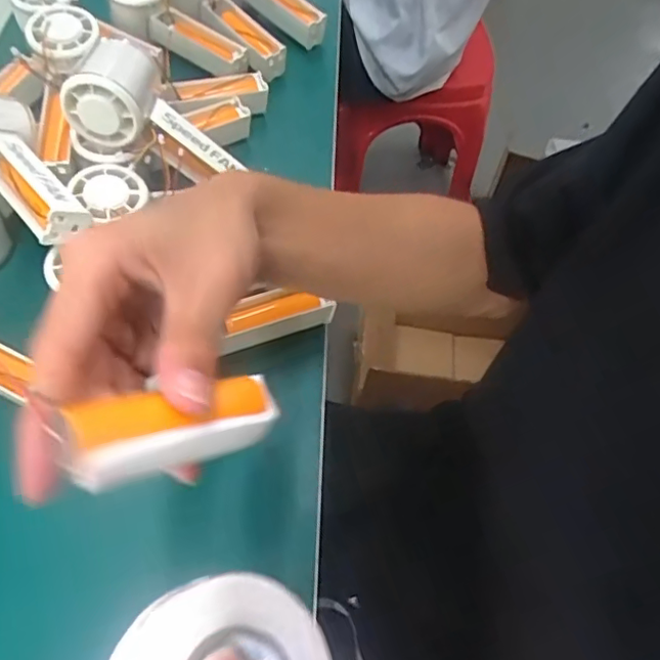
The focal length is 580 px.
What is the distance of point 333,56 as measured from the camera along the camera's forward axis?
1.998 ft

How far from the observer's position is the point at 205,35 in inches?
21.38

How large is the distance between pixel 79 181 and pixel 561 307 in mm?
333

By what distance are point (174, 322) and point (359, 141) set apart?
0.913 metres

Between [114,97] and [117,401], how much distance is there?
0.286 metres

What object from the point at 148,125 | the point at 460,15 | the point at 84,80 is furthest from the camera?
the point at 460,15

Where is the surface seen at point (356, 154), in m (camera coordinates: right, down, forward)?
(0.047, -0.324, 1.062)

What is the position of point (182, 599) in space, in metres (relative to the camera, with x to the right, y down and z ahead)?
(-0.044, 0.080, 0.174)

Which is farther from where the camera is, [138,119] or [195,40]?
[195,40]

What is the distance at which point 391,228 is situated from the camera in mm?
359

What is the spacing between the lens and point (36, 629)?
35.2 centimetres

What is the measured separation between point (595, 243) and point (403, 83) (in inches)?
27.41

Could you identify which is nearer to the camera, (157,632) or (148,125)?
(157,632)

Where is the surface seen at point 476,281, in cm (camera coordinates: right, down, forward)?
(9.5, -3.2, 38.7)

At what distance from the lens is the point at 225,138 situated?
1.668 feet

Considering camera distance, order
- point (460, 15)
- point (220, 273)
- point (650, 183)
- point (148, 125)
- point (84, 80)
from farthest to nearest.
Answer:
point (460, 15)
point (148, 125)
point (84, 80)
point (650, 183)
point (220, 273)

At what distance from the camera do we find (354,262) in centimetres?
33.9

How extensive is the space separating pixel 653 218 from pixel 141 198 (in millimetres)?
324

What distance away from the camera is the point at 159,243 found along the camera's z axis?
212 mm

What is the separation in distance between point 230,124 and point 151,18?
153 millimetres

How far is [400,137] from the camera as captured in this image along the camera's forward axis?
4.794 feet

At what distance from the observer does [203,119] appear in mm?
489

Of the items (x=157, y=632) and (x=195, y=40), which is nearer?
(x=157, y=632)
